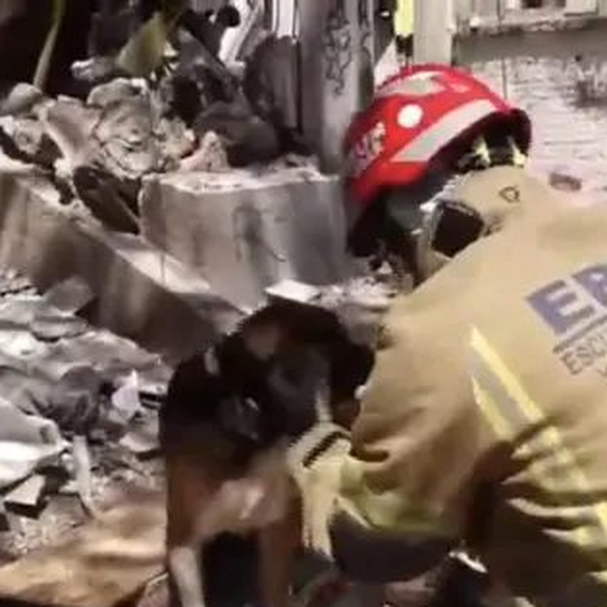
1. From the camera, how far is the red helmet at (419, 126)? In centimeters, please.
424.9 cm
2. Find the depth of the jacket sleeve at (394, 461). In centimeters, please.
392.5 cm
